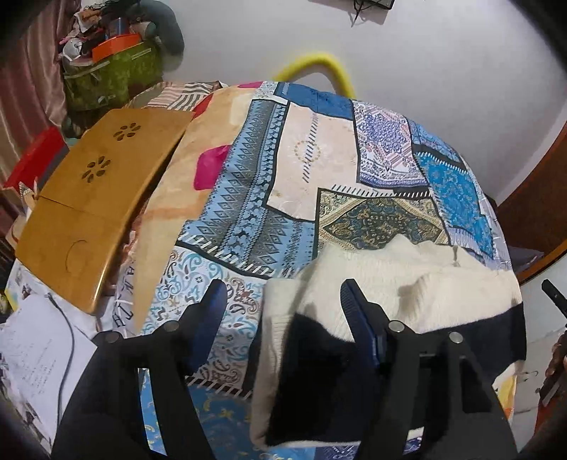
[request] How far away does the surface at (x=363, y=155) sit from the point where this was shot? Round it.
[reply] Around 42 cm.
[request] If I'm looking through this camera, how far away is the surface at (x=214, y=136)? Round it.
[reply] Around 38 cm.
[request] Depth to the surface at (x=241, y=357), please. Round it.
[reply] Around 20 cm.
[request] Measure the surface at (x=409, y=243) to the surface at (x=363, y=155), straight line. Round it.
[reply] Around 23 cm.
[request] Let me know the depth of the surface at (x=409, y=243). Round it.
[reply] Around 27 cm.
[request] What distance separates the surface at (x=460, y=183) from the camera? Round it.
[reply] Around 45 cm.
